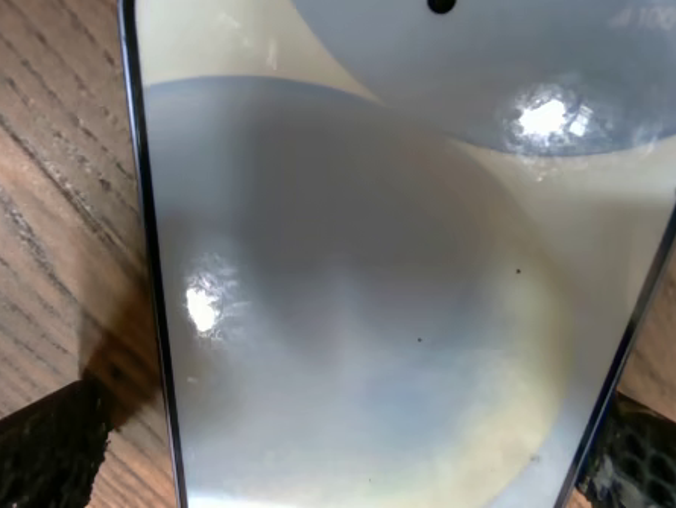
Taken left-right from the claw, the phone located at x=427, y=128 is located 0.5 inches to the right.
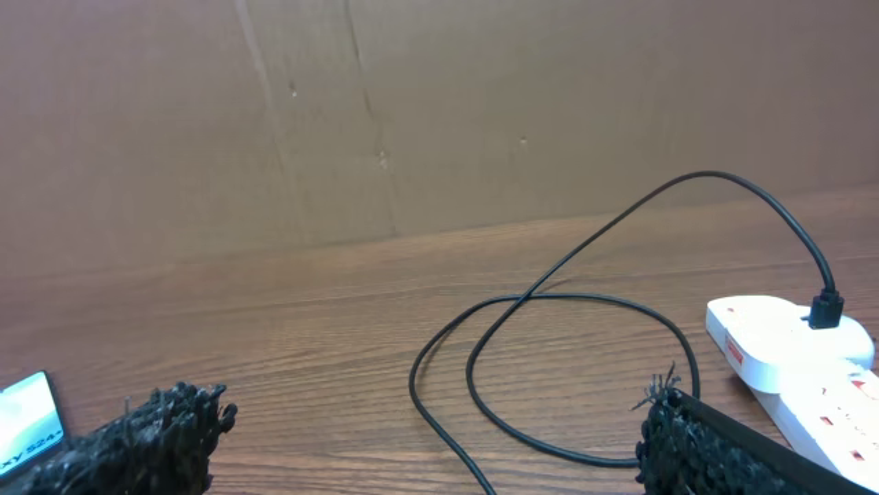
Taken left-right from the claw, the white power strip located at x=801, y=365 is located 8.4 inches to the right.
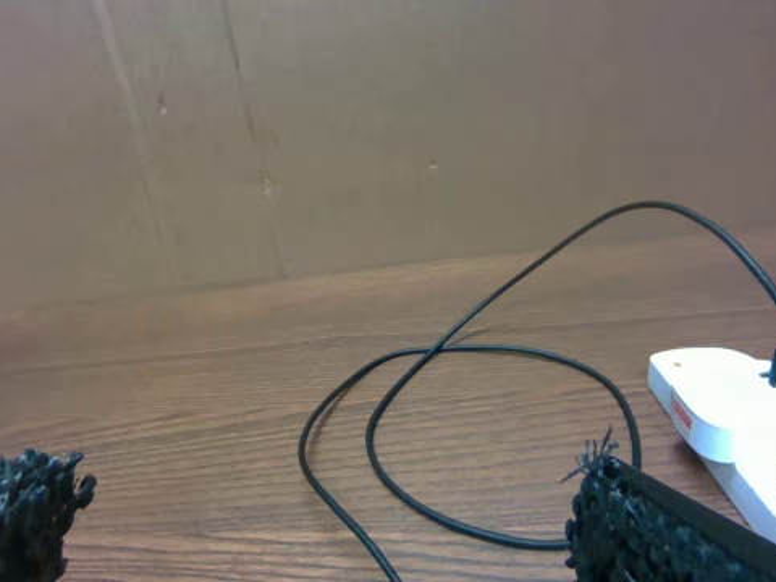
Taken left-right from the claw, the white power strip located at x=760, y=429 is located 8.4 inches to the right.
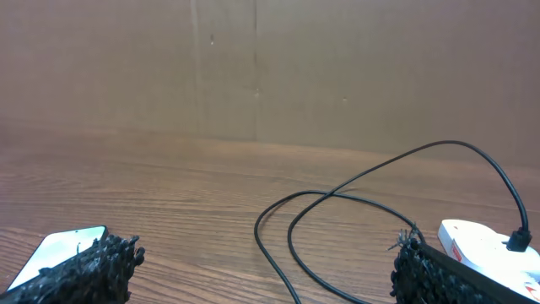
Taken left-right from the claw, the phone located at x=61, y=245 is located 10.3 inches to the left.
